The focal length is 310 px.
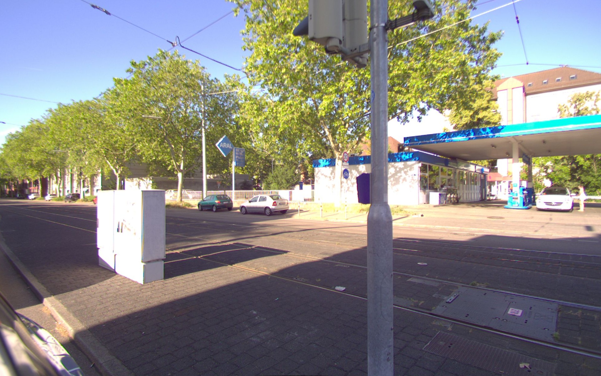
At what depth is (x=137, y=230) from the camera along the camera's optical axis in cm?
468

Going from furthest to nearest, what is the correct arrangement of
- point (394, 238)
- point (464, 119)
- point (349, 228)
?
point (464, 119) > point (349, 228) > point (394, 238)

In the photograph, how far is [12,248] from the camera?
327 inches

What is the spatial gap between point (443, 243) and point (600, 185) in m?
42.0

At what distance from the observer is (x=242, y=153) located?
32297 millimetres

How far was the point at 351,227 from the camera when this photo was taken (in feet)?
42.9

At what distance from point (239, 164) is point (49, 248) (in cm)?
2460

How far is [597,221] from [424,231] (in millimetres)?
8569

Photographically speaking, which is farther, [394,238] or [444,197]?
[444,197]

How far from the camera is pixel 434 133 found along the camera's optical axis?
21758 millimetres

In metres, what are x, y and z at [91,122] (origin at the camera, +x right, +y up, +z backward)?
(-24.59, 7.55, -37.60)

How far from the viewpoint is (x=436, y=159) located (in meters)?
25.5

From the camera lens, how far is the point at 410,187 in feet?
75.6

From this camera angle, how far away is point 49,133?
5331cm

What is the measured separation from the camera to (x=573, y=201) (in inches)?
720

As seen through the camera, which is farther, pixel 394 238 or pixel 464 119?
pixel 464 119

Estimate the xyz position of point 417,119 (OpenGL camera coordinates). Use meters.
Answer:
(8.08, 4.37, -20.73)

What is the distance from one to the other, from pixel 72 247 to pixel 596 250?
41.3 ft

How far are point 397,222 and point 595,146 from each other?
20179 millimetres

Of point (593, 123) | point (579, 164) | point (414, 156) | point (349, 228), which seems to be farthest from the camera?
point (579, 164)

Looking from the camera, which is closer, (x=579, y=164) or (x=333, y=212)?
(x=333, y=212)

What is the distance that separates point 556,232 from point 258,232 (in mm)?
10913

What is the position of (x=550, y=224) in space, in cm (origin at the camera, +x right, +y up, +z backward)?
(1064, -153, -1306)
